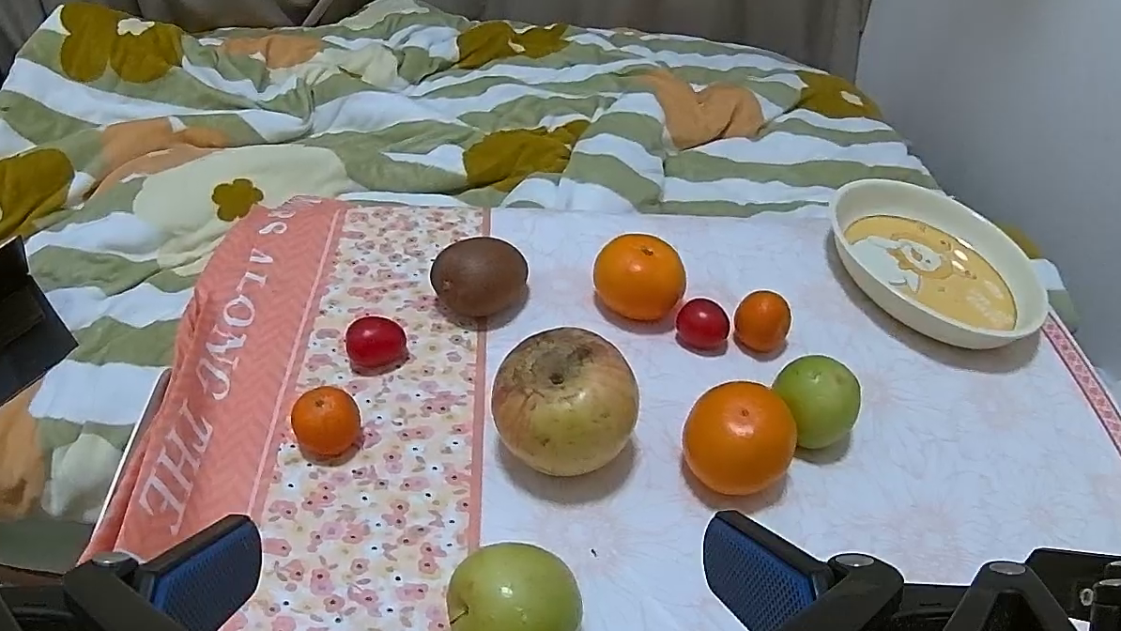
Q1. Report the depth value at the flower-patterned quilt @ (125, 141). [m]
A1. That's 0.915 m.

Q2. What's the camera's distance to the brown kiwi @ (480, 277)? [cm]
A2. I'd estimate 42.0 cm.

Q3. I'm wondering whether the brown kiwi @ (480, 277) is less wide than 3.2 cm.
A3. no

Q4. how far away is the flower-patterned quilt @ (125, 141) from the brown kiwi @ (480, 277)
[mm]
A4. ~778 mm

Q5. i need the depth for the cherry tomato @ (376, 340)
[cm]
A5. 39.8 cm or so.

